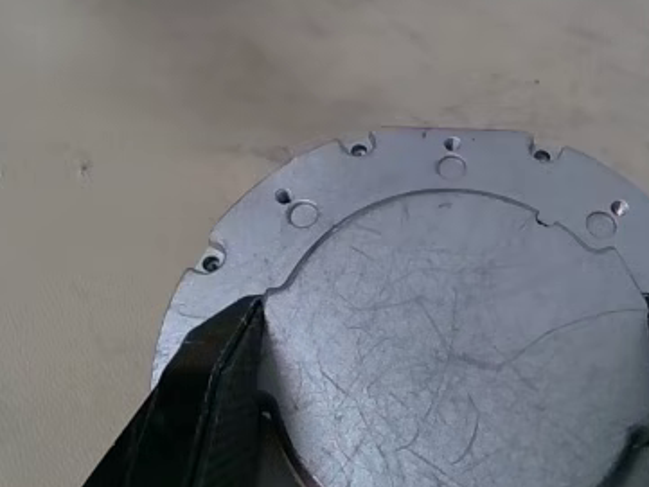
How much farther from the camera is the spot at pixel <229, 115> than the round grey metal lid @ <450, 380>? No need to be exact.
The gap is 66 millimeters.
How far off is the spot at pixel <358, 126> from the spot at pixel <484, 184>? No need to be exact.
~56 millimeters
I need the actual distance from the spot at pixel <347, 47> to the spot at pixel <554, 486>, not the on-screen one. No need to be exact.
The distance is about 113 millimeters.
